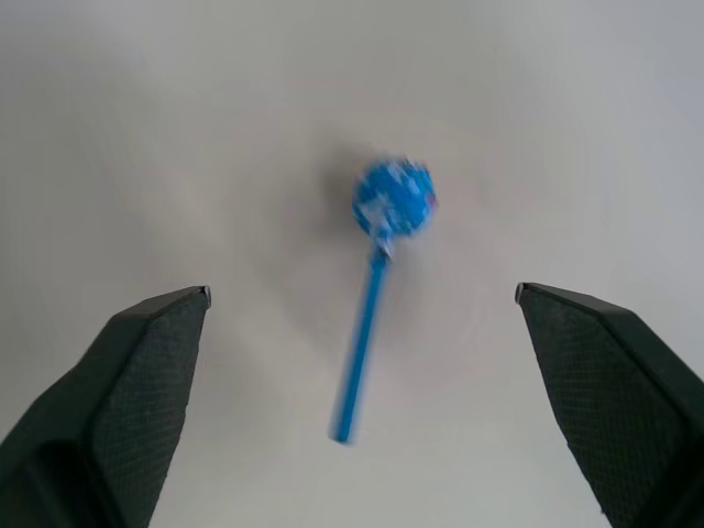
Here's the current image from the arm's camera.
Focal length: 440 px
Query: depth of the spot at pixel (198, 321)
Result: 9.8 cm
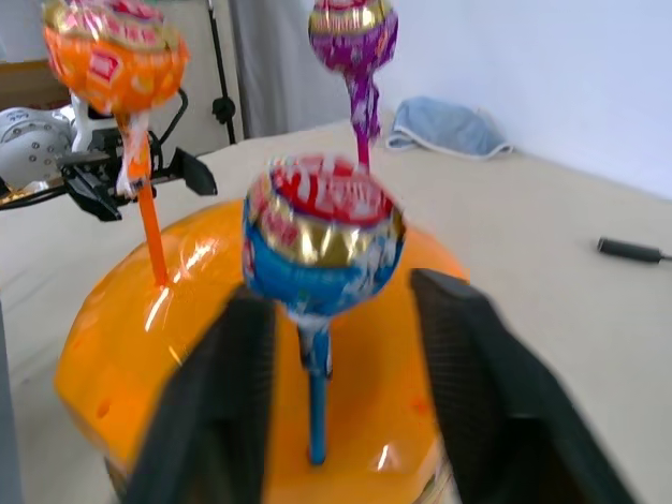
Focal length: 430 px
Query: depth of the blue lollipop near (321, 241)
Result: 8.2 cm
